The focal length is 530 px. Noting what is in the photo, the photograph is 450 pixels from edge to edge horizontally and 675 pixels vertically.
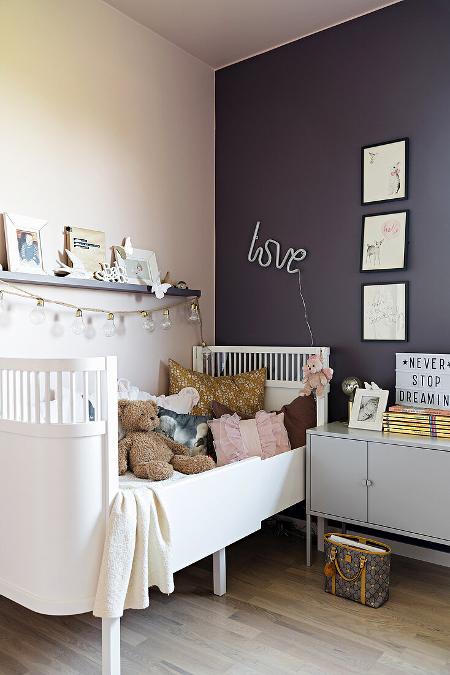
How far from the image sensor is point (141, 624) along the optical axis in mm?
1959

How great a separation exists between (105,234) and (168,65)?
1149 millimetres

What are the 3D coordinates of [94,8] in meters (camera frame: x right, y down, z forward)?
(-0.65, -1.63, 2.64)

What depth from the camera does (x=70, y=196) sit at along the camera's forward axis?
2516 millimetres

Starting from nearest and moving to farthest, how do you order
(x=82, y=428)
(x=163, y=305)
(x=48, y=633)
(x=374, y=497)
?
1. (x=82, y=428)
2. (x=48, y=633)
3. (x=374, y=497)
4. (x=163, y=305)

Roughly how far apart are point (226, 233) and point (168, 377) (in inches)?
38.6

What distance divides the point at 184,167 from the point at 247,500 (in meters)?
1.98

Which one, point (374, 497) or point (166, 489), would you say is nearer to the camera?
point (166, 489)

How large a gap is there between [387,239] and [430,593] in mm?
1615

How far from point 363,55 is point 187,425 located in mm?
2090

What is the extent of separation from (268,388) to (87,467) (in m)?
1.60

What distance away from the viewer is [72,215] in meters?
2.53

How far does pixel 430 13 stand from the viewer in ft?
8.31

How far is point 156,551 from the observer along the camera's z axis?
5.47ft

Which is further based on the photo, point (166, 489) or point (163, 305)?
point (163, 305)

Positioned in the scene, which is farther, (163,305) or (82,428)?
(163,305)

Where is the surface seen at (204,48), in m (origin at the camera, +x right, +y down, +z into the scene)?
(-0.12, -1.70, 3.13)

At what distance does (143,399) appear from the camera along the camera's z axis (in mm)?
2525

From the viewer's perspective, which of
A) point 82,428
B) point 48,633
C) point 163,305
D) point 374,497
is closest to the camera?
point 82,428

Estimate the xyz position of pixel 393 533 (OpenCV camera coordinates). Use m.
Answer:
(0.78, 0.90, 2.44)

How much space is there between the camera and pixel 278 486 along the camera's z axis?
7.72ft

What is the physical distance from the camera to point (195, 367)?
3207 mm

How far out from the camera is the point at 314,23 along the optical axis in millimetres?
2850
